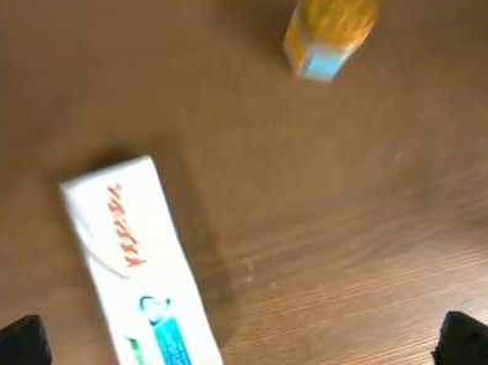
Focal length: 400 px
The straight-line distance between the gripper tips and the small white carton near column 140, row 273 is 0.13 m.
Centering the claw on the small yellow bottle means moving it 0.04 m to the right and 0.06 m up.
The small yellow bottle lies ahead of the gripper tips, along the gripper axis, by 0.16 m.
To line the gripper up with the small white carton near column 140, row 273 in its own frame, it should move 0.06 m to the left and 0.06 m down.
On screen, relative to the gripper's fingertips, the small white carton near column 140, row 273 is higher.
